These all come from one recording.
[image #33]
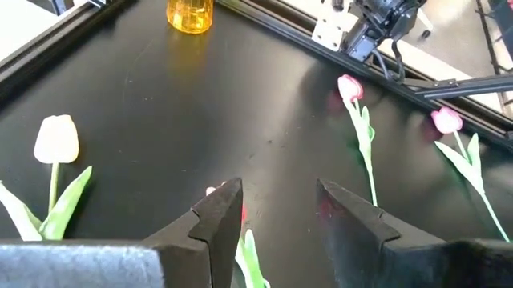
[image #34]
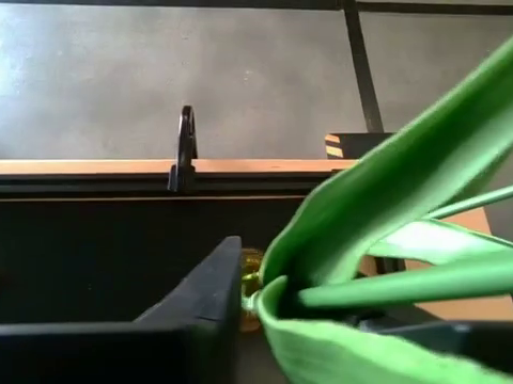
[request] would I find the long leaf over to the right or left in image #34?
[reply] right
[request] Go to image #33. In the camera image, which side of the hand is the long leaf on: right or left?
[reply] left
